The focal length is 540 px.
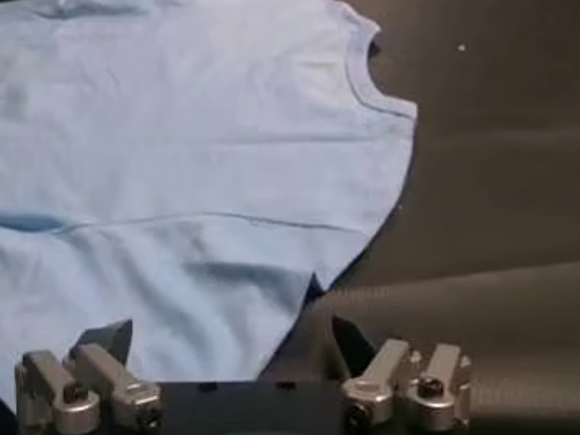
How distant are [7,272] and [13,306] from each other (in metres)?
0.019

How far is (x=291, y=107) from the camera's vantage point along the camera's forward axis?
0.394m

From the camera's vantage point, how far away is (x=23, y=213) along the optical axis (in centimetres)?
29.1

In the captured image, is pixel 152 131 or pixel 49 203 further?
pixel 152 131

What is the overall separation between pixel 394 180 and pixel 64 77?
0.923 feet

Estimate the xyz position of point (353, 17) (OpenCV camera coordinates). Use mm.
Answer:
(57, -186, 509)

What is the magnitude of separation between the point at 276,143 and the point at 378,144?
6.5cm

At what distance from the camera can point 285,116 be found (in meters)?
0.385

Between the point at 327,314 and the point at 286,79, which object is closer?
the point at 327,314

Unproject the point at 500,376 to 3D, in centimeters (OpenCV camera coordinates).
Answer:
(8.4, 6.4, 23.4)

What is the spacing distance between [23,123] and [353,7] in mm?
341

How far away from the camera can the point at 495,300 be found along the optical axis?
0.265 meters

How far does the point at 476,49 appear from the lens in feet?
1.545

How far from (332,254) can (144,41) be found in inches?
11.88

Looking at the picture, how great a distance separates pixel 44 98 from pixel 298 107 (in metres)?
0.196

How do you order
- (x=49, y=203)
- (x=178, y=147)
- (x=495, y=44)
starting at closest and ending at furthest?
(x=49, y=203), (x=178, y=147), (x=495, y=44)

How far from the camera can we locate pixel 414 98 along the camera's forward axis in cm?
40.7

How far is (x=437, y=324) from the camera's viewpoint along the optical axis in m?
0.253

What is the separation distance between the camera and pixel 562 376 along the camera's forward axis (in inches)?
9.28

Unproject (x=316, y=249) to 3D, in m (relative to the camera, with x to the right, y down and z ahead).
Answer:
(0.012, 0.016, 0.283)

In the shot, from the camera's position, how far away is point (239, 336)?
240 millimetres

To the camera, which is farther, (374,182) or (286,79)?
(286,79)

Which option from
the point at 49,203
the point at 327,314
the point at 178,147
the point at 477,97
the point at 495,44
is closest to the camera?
the point at 327,314
